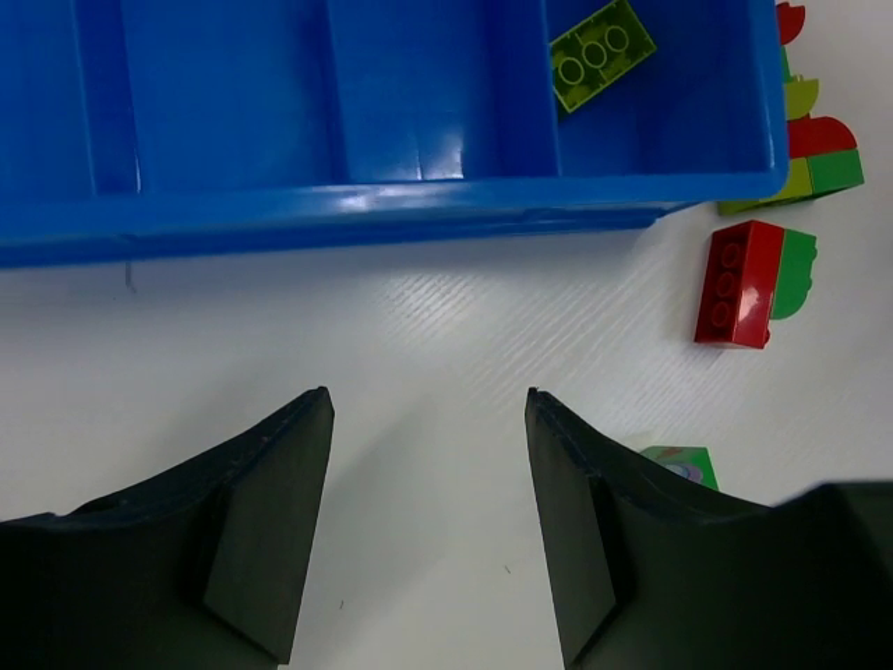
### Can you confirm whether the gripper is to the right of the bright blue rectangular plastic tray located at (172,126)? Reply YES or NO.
YES

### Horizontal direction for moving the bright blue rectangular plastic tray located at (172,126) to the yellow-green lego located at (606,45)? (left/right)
right

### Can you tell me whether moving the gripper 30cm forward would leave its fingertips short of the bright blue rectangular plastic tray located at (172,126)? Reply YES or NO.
NO

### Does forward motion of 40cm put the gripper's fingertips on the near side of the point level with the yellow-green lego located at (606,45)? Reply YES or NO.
NO

